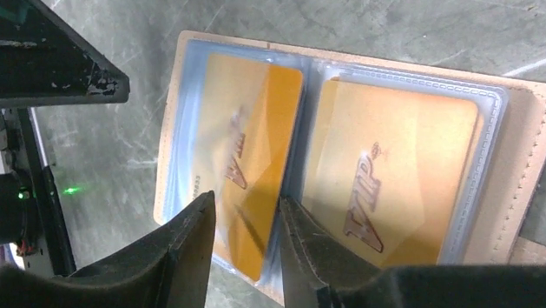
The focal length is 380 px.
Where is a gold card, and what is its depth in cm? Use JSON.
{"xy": [395, 137], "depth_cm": 11.4}
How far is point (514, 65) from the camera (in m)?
0.102
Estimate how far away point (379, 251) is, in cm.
11.9
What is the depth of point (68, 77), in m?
0.160
